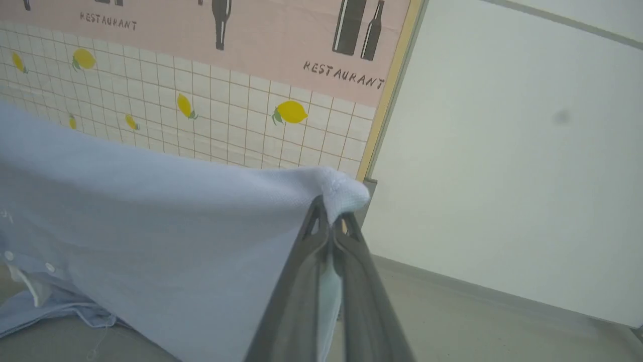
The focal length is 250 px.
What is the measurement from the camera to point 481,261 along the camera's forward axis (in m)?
0.84

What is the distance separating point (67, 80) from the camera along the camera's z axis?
2.164 ft

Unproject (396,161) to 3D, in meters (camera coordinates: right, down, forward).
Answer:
(0.226, -0.057, 0.754)

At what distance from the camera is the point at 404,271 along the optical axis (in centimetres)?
91.2

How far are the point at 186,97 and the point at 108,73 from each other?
0.23m

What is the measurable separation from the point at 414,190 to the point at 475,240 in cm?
27.3

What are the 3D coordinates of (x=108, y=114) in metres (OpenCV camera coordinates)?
(-0.603, -0.187, 0.679)

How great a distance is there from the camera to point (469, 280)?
0.88m

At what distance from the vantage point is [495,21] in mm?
564

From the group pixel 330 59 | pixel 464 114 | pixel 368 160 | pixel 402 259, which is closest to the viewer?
pixel 330 59

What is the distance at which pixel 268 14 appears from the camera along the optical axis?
1.614 ft

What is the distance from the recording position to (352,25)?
0.47m

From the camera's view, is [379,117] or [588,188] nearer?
[379,117]

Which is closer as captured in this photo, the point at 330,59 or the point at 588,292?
the point at 330,59

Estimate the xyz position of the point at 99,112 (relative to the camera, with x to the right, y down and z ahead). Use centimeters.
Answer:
(-63.5, -19.3, 68.3)

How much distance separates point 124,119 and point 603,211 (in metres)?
1.39

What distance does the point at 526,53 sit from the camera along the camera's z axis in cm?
57.7

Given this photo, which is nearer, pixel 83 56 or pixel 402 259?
pixel 83 56

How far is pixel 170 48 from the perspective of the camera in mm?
562

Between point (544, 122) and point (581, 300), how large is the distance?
688 mm

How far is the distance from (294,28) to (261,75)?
118 millimetres

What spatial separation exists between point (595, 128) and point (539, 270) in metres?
0.48

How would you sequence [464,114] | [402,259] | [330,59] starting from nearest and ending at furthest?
[330,59] < [464,114] < [402,259]
